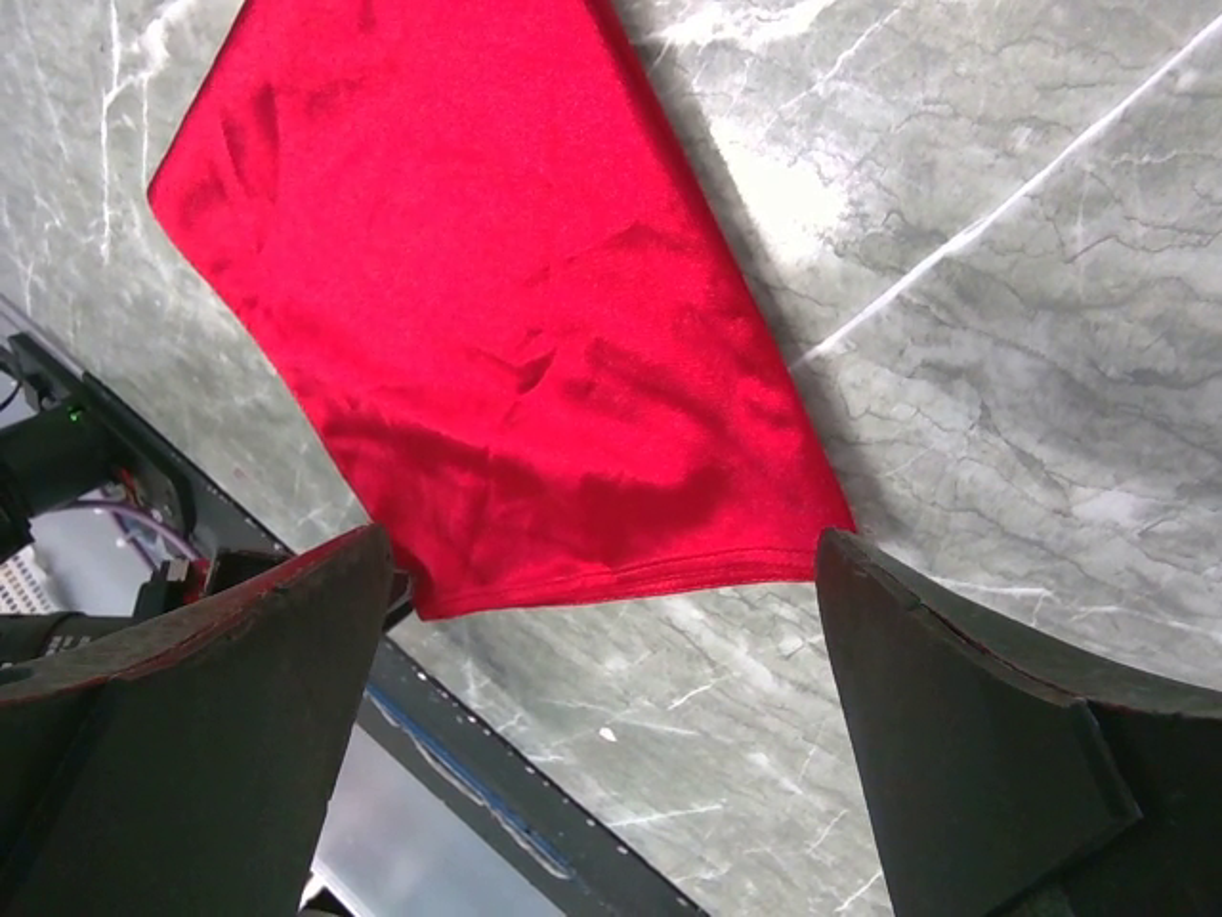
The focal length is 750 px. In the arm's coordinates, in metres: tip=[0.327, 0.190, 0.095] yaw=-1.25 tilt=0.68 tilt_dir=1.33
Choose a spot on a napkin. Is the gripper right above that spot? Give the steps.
Napkin: at (497, 325)
Going straight down, the gripper lands at: (765, 405)
Gap right in the image ≈ -0.100 m
Gap up in the image ≈ 0.000 m
Image right, in the arm's axes = (cos(yaw), sin(yaw)) = (cos(-1.25), sin(-1.25)) = (0.315, -0.949)
Image up, in the arm's axes = (-sin(yaw), cos(yaw)) = (0.949, 0.315)
Move = gap right · image right + gap up · image up = -0.100 · (0.315, -0.949) + 0.000 · (0.949, 0.315) = (-0.032, 0.095) m
New position = tip + move = (0.327, 0.190) + (-0.032, 0.095) = (0.295, 0.285) m
Length of the move = √((-0.032)² + 0.095²) = 0.100 m
Lined up (within 0.02 m)? 0.100 ≥ 0.02, so no
